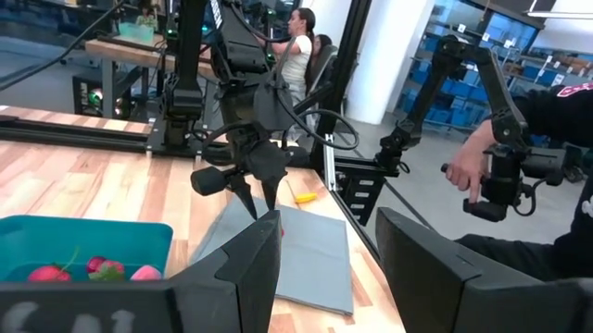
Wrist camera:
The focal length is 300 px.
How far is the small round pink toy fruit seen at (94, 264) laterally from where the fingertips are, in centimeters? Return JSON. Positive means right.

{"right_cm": -26.7}

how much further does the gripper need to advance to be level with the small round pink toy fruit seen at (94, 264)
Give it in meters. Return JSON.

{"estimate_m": 0.209}

